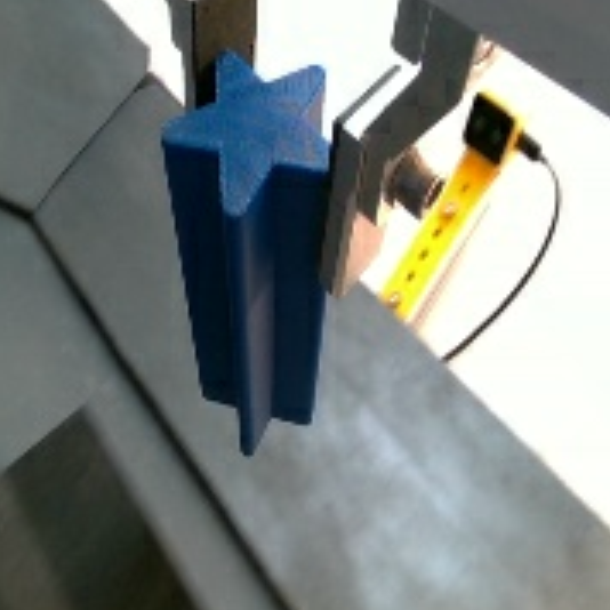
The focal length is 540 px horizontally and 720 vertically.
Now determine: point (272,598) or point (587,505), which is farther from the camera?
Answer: point (587,505)
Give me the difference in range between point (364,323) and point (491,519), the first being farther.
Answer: about 7.6cm
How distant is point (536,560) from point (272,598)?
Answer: about 16.9cm
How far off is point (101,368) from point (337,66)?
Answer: about 42.6cm
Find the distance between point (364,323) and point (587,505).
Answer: about 17.9cm
